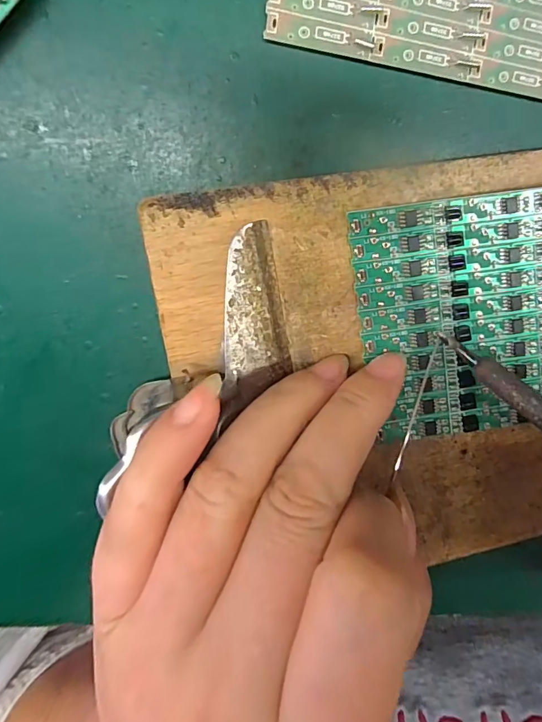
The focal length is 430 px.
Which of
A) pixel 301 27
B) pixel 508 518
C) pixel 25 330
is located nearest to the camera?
pixel 301 27

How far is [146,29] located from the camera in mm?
110

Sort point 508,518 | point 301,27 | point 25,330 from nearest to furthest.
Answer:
point 301,27
point 25,330
point 508,518

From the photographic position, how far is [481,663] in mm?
213

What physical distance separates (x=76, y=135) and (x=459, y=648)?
258 mm

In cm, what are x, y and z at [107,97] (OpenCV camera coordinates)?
(-4.7, -7.7, 11.8)

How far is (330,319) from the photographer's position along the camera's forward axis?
0.138m

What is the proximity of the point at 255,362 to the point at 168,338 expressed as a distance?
0.028m

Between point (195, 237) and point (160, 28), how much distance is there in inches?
2.36

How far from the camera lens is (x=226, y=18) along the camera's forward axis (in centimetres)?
10.8

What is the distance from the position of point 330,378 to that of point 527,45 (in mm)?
121

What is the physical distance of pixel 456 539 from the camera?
0.171 m

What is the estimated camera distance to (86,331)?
145mm

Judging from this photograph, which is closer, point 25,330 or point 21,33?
point 21,33

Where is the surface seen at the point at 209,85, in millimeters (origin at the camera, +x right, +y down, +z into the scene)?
(-18, -82, 116)

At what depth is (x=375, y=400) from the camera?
123 millimetres

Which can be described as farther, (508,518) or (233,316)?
(508,518)

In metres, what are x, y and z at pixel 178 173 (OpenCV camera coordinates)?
(-0.027, -0.058, 0.125)

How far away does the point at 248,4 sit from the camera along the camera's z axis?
0.349 ft

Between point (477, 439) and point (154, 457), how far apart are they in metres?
0.110

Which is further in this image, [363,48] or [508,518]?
[508,518]

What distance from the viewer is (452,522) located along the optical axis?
0.554 feet

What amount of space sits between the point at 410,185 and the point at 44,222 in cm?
11.0
